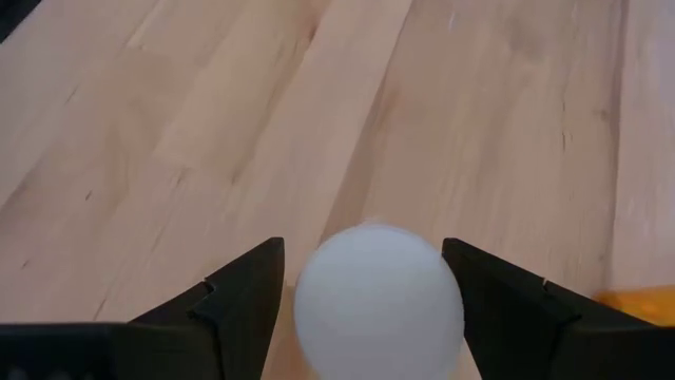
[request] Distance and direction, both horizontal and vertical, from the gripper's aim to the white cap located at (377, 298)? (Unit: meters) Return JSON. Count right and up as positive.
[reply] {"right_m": 0.000, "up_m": -0.002}
